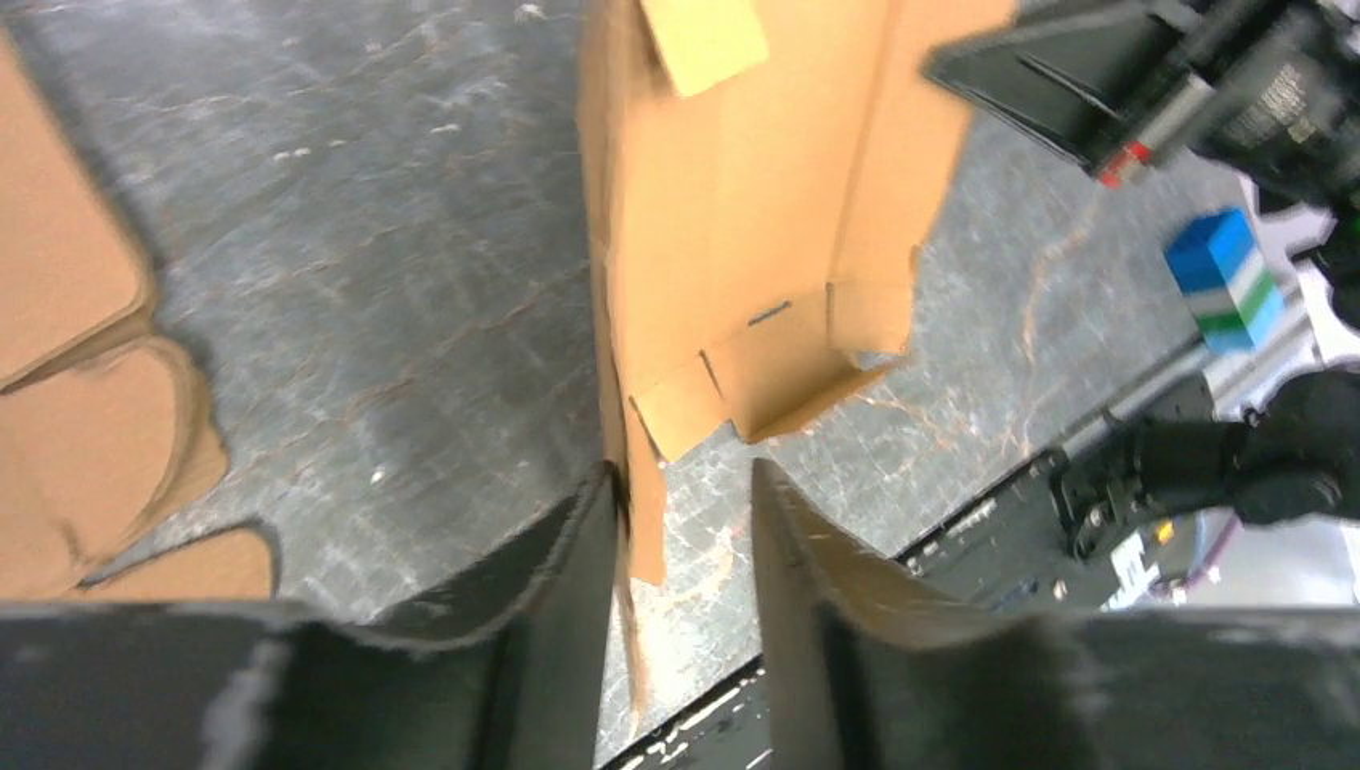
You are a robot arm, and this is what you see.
### To slide the blue block at pixel (1206,255) to the horizontal centre of the photo, which way should it move, left or right?
left

### If the blue block at pixel (1206,255) were slid straight up to the top edge of the photo, would it still be in the left half?
no

